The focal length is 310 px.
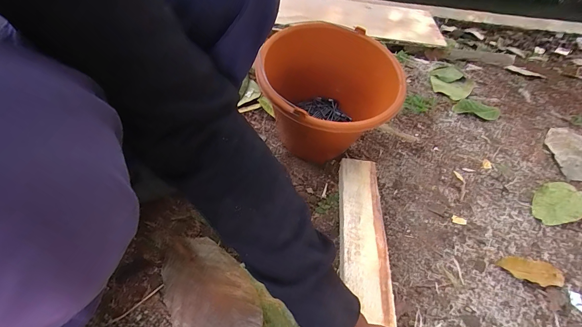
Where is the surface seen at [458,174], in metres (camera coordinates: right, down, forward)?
(0.332, 0.021, 0.621)

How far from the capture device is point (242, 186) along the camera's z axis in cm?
25.9

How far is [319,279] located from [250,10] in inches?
9.69

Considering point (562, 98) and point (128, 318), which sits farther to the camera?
point (562, 98)

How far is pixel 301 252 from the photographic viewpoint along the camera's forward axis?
26.6 centimetres

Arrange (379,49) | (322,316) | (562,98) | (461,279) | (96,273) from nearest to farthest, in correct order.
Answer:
1. (96,273)
2. (322,316)
3. (461,279)
4. (379,49)
5. (562,98)

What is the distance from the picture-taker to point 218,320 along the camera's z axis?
1.318 ft

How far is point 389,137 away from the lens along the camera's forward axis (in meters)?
0.681

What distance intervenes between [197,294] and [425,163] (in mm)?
489

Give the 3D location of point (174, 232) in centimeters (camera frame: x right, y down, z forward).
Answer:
(-18.5, 11.1, 50.1)

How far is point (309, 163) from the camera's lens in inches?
24.35

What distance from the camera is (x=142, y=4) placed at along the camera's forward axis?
212 millimetres

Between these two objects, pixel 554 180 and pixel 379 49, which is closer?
pixel 379 49

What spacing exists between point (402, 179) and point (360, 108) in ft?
0.661

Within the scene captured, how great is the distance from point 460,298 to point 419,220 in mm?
132

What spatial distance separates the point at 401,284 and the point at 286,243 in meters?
0.295

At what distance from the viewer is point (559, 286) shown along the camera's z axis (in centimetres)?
47.5

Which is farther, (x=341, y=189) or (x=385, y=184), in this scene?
(x=385, y=184)

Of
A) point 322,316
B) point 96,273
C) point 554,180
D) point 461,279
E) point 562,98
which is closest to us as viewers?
point 96,273

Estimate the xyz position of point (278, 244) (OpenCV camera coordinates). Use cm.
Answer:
(-1.0, 6.9, 26.6)

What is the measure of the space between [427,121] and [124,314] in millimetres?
679

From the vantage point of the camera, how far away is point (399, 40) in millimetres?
1111

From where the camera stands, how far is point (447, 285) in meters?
0.474
